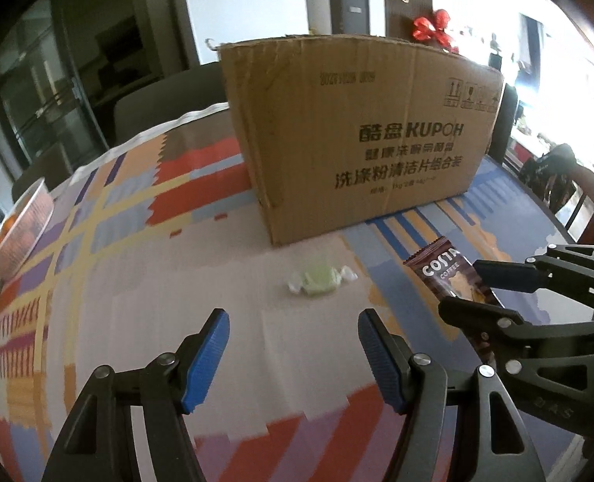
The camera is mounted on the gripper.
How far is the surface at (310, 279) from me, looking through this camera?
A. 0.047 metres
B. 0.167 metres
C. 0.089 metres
B. 0.167 metres
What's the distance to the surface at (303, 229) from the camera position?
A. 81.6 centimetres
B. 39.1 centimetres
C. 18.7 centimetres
C. 18.7 centimetres
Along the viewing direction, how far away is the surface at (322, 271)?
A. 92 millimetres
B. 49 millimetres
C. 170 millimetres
C. 170 millimetres
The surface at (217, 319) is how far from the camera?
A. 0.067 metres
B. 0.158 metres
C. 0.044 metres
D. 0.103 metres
D. 0.103 metres
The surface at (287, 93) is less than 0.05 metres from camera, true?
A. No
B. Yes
A. No
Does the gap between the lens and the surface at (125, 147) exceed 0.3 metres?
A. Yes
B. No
A. Yes
